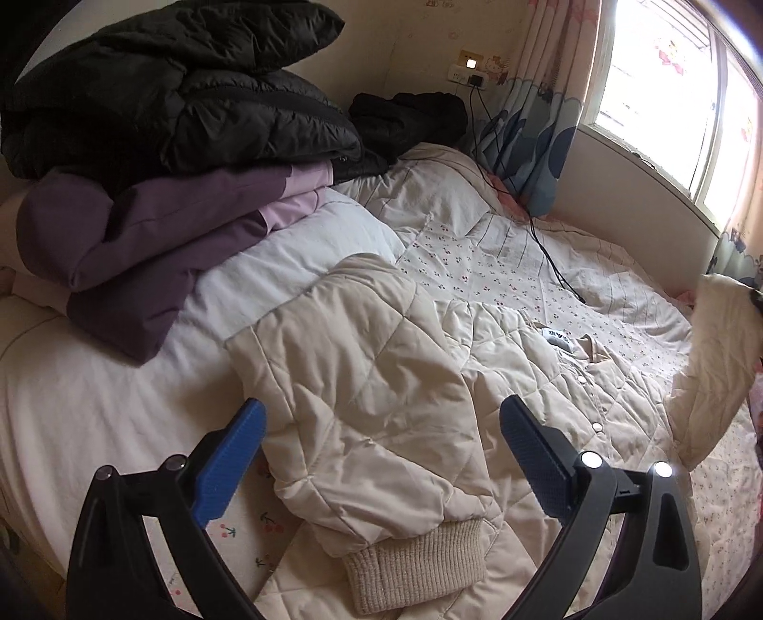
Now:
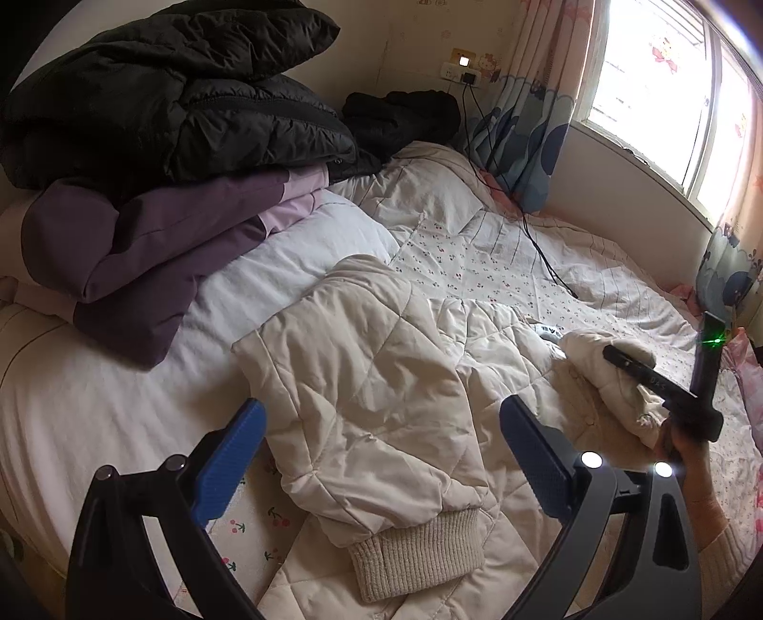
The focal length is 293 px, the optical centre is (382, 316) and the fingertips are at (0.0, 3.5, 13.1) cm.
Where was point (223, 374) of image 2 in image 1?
[216, 371]
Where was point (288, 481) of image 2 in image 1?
[282, 486]
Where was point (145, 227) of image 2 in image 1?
[137, 216]
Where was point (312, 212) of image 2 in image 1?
[315, 210]
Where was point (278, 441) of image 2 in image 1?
[272, 444]
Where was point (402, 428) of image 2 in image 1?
[404, 433]
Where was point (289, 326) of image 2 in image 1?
[285, 323]
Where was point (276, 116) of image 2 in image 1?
[278, 108]
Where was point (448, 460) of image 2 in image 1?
[451, 467]
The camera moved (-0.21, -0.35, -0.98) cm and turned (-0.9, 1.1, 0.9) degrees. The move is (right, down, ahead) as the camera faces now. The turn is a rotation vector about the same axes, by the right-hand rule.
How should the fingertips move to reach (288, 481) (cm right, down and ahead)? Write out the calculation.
Match in image 1: (282, 486)
Lens distortion: too large to triangulate
Depth ≈ 15.5 cm
Right of the camera ≈ -5.9 cm
Down from the camera ≈ 10.3 cm
From the fingertips = (right, down, depth) - fingertips = (-5.9, 10.3, 15.5) - (0.0, 3.5, 13.1) = (-5.9, 6.8, 2.4) cm
Between the fingers? no
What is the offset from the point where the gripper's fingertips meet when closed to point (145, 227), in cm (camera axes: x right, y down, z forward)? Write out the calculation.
Match in image 1: (137, 216)
Lens distortion: too large to triangulate
Depth ≈ 11.4 cm
Right of the camera ≈ -12.9 cm
Down from the camera ≈ -4.9 cm
From the fingertips = (right, down, depth) - fingertips = (-12.9, -4.9, 11.4) - (0.0, 3.5, 13.1) = (-12.9, -8.4, -1.7) cm
Between the fingers? no
